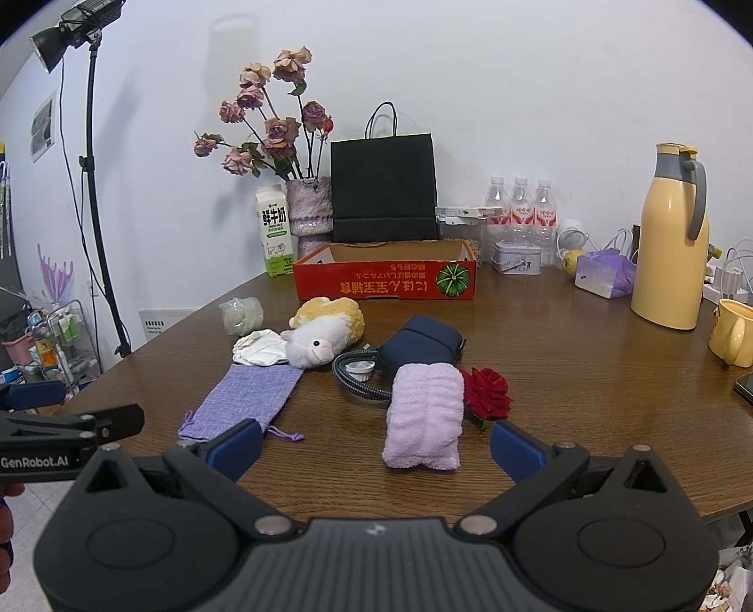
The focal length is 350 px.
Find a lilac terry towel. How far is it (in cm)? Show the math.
Pixel: (424, 415)
Endpoints: (387, 413), (462, 418)
Size in pixels = sqrt((462 - 387)**2 + (418 - 413)**2) = 75 px
Real size ~ 5.4 cm
Depth = focal length * real size / size in pixels = 350 * 5.4 / 75 = 25.2 cm
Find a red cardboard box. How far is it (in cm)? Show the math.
Pixel: (414, 269)
Endpoints: (293, 270), (475, 269)
Size in pixels = sqrt((475 - 293)**2 + (270 - 269)**2) = 182 px
Real size ~ 32.4 cm
Depth = focal length * real size / size in pixels = 350 * 32.4 / 182 = 62.3 cm
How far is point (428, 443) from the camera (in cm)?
23.4
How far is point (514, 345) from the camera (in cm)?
43.5
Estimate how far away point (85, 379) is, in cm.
135.9
